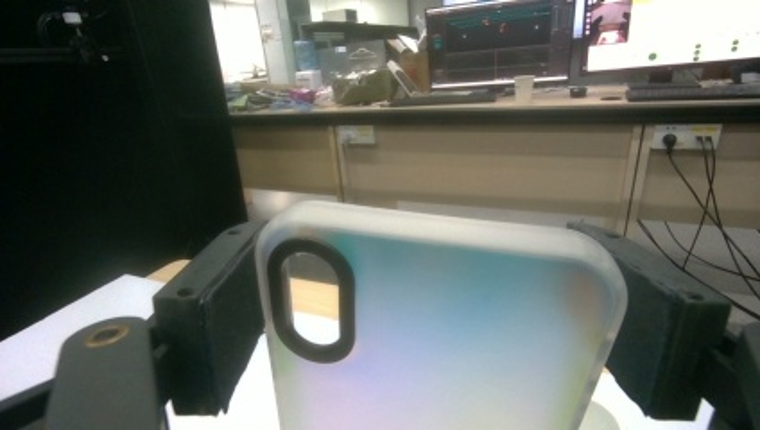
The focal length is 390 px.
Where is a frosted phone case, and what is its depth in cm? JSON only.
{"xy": [484, 301], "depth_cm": 7.4}
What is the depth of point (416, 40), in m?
1.87
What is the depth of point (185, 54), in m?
1.30
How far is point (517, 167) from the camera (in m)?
1.50
